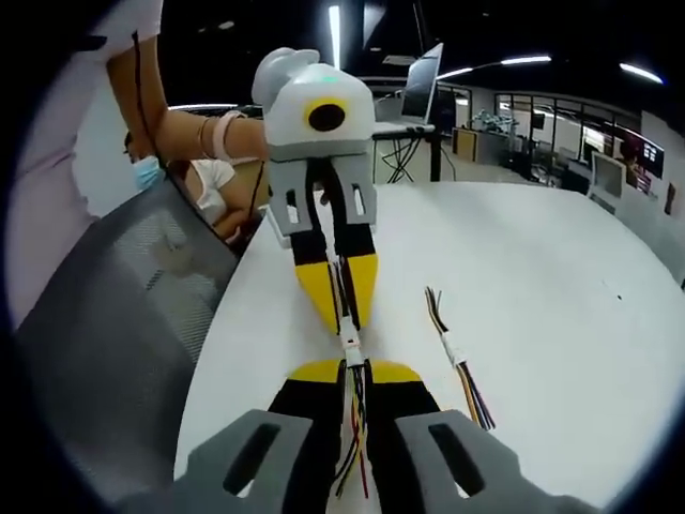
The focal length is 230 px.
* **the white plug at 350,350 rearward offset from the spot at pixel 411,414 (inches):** 2.9
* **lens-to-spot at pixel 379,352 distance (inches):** 7.2
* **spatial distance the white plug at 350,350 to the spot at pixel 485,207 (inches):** 17.4
